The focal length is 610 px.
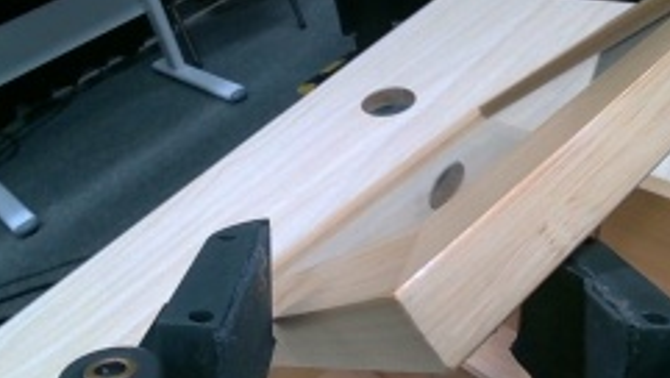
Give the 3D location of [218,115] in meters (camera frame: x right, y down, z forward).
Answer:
(-0.367, -0.229, 1.947)

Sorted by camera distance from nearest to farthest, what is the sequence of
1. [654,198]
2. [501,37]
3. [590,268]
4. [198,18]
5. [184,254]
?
[590,268] < [654,198] < [184,254] < [501,37] < [198,18]

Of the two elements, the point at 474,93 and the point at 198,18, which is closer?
the point at 474,93

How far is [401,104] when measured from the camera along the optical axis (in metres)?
0.56

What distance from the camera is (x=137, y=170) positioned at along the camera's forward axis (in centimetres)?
177.6

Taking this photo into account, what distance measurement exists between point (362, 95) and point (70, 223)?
4.232ft

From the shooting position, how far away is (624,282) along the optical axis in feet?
0.27

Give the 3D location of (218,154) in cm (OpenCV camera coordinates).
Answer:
(-33.5, -9.7, 176.7)

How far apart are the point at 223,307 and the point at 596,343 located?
0.162ft

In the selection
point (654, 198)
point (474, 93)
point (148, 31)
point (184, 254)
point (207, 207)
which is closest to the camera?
point (654, 198)

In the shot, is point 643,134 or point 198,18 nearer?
point 643,134

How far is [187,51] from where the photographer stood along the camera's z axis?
2.35 metres

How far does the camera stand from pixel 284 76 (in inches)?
81.97

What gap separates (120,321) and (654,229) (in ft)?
1.09

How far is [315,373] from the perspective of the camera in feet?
1.07

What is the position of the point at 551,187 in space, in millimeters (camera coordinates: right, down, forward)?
(30, 0, 84)

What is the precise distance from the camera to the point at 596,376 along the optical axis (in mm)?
78

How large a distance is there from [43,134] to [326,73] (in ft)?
3.21

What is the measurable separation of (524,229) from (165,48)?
7.283 feet

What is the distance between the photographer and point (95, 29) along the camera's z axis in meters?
2.01

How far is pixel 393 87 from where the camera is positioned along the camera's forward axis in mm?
583

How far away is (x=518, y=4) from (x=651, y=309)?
0.66 m
